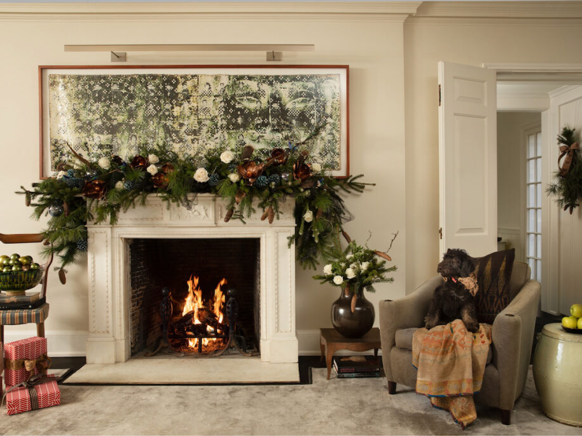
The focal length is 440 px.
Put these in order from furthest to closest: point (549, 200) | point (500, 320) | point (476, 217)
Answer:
point (549, 200) → point (476, 217) → point (500, 320)

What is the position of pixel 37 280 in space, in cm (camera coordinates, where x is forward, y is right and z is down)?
(321, -183, 45)

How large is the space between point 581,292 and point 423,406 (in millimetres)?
2872

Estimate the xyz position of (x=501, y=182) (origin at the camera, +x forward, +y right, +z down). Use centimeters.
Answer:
(632, 302, -52)

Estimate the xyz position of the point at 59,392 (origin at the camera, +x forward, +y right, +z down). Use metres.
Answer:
(2.74, -1.43, 1.08)

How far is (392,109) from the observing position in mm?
3691

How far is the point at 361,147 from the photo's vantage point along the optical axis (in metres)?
3.69

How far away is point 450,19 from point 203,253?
2.96m

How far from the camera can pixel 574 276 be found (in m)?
4.60

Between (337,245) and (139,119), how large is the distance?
1.92 metres

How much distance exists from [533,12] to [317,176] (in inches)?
95.5

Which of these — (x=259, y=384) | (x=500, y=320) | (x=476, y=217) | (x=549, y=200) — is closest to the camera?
(x=500, y=320)

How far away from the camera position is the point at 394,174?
3692 mm

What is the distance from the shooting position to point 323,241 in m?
3.46

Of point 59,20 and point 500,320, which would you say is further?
point 59,20

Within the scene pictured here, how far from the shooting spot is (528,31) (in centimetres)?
380

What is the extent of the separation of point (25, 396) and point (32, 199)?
1572 mm

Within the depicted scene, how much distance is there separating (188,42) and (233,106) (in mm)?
671

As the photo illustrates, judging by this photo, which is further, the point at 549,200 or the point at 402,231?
the point at 549,200

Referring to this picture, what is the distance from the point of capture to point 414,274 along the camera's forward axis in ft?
12.5

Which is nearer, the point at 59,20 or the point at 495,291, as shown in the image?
the point at 495,291

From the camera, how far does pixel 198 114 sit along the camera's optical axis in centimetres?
365

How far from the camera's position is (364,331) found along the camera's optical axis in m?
3.13
